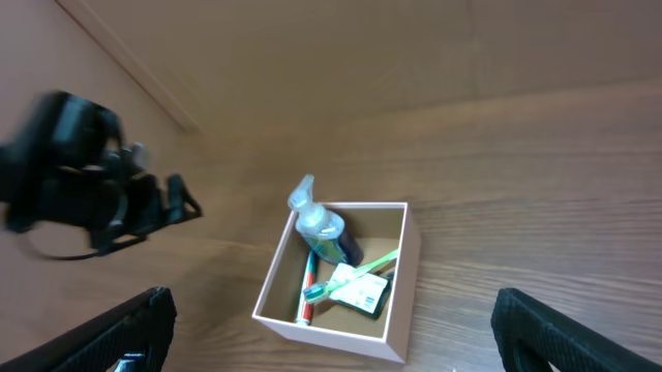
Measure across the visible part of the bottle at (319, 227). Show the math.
True span ≈ 6.3 cm
Endpoints: (304, 239), (338, 215)
Span in the image = √((338 − 304)² + (239 − 215)²) = 42 px
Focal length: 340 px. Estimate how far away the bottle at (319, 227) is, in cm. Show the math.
Distance from the camera = focal length × true span / span in the image = 340 × 6.3 / 42 = 51.0 cm
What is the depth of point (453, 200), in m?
0.56
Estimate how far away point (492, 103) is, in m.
0.67
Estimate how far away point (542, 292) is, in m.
0.43
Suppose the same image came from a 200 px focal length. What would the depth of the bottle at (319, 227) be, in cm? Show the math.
Distance from the camera = focal length × true span / span in the image = 200 × 6.3 / 42 = 30.0 cm
